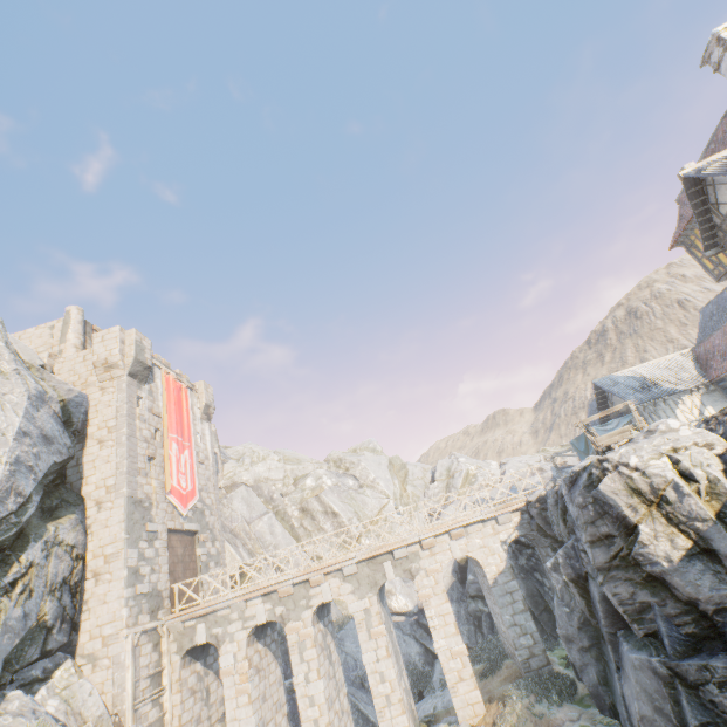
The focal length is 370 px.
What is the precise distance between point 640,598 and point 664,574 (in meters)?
1.30

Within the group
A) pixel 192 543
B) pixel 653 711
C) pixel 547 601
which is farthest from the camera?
pixel 192 543

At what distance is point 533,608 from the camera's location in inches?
733

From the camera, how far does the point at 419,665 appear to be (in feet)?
77.7

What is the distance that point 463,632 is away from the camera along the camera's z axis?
24.9m

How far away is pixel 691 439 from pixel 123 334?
24.9 meters

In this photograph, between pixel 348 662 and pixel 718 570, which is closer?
pixel 718 570

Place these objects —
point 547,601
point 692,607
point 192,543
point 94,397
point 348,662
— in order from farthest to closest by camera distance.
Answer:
point 348,662 → point 192,543 → point 94,397 → point 547,601 → point 692,607

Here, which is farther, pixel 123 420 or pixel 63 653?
pixel 123 420

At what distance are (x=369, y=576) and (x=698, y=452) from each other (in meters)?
13.3

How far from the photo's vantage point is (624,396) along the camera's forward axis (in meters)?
25.4

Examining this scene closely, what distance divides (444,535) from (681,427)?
10.8 m

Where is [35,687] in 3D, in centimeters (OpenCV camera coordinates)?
(-1090, 1081, 1245)

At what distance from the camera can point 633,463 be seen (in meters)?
9.44

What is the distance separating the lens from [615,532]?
989 cm

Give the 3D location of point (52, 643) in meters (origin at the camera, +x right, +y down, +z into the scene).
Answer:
(-10.87, 9.79, 13.07)

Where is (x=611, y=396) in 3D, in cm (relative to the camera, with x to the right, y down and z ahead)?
(1835, 247, 2751)

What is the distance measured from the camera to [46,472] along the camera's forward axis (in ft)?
49.9

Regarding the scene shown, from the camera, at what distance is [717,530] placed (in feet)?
25.7

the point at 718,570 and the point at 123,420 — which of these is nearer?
the point at 718,570

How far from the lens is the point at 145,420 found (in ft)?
67.4

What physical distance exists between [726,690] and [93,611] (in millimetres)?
20356

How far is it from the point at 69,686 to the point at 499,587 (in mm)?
16290
